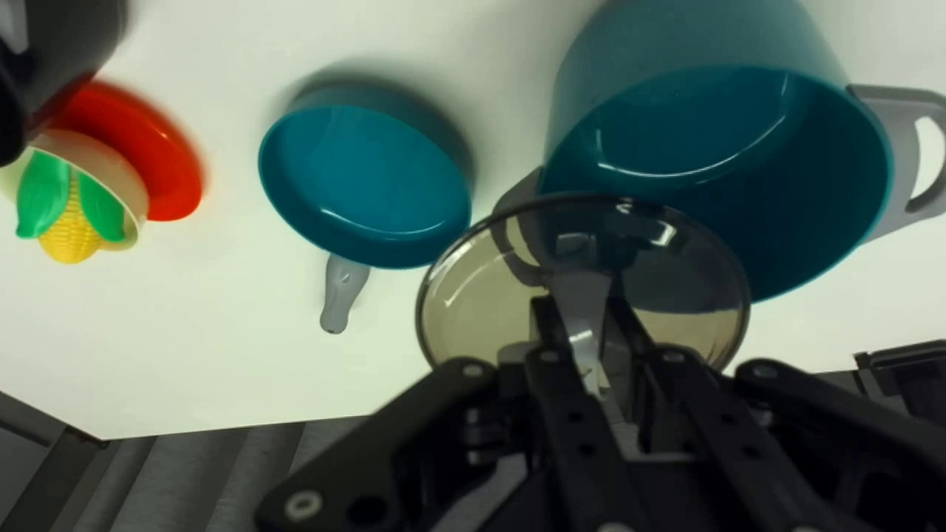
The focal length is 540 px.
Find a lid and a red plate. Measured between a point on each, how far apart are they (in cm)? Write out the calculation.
Lid: at (563, 242), depth ≈ 16.7 cm
Red plate: at (106, 113), depth ≈ 29.0 cm
Difference in the image plane ≈ 23.6 cm
Depth difference = 29.0 − 16.7 = 12.3 cm
Total distance = √(difference in the image plane² + depth difference²) = √(23.6² + 12.3²) = 26.6 cm
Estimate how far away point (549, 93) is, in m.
0.25
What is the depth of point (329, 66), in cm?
25.9
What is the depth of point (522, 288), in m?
0.18
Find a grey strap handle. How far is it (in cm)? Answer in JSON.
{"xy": [902, 106], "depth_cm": 15.3}
